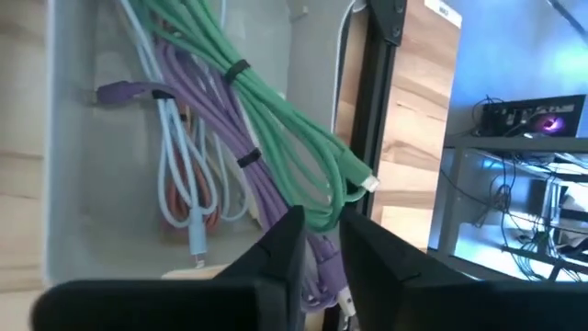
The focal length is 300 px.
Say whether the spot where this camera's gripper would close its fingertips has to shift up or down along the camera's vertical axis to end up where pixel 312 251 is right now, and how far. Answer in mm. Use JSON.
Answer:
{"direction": "down", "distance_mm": 27}

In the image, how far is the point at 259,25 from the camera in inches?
8.39

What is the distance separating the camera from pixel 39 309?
35 millimetres

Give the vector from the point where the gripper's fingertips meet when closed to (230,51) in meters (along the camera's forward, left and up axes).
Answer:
(0.027, 0.040, 0.072)

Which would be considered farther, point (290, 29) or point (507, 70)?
point (507, 70)

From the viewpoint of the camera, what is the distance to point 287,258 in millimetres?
66

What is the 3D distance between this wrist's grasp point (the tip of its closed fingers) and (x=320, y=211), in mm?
20

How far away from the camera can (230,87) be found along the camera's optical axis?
140mm

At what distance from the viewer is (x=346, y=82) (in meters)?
0.260

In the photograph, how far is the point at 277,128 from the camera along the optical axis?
13.5cm

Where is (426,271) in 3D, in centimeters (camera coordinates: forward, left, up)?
(6.0, -2.7, -2.1)

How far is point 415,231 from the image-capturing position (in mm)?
325

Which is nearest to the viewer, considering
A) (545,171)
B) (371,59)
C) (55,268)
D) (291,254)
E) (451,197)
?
(291,254)

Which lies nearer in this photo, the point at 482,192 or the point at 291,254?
the point at 291,254

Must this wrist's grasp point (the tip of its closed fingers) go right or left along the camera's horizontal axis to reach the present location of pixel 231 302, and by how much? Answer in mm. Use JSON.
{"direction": "left", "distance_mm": 18}

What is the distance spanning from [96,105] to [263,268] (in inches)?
6.32

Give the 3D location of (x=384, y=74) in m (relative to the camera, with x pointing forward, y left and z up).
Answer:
(0.260, -0.079, 0.081)

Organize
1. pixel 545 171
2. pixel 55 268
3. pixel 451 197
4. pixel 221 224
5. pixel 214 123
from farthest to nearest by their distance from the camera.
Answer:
1. pixel 545 171
2. pixel 451 197
3. pixel 221 224
4. pixel 214 123
5. pixel 55 268

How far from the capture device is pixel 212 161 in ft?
0.638

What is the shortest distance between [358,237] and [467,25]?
2.085m

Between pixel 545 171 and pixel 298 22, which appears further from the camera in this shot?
pixel 545 171

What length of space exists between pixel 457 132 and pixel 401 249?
1.896m

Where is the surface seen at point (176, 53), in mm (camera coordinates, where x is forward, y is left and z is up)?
(149, 59, 57)

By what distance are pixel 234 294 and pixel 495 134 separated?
208.6cm

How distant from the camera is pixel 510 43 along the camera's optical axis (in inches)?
77.44

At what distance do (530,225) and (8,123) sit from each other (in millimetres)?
2457

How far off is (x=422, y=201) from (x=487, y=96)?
6.315 ft
